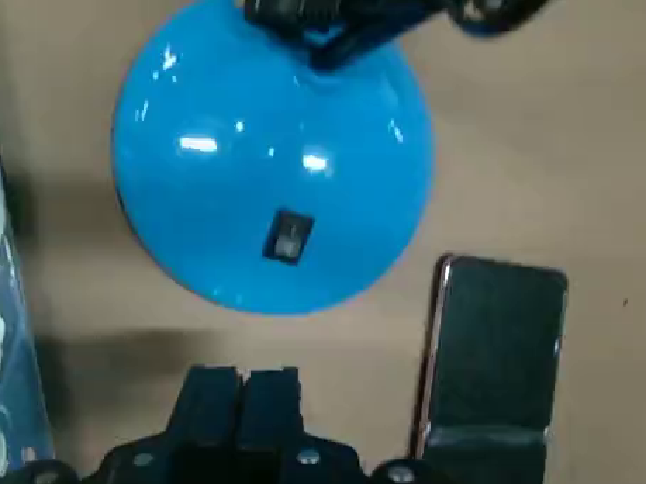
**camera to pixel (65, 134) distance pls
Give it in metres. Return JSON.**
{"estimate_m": 0.199}

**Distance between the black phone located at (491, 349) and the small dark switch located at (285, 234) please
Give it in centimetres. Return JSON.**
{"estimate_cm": 13.1}

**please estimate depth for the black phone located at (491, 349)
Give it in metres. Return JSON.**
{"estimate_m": 0.271}

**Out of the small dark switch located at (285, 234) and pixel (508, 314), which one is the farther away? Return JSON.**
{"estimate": "pixel (508, 314)"}

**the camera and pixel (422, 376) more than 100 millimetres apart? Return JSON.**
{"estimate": true}

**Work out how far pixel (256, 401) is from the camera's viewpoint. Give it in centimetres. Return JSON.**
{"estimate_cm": 12.5}

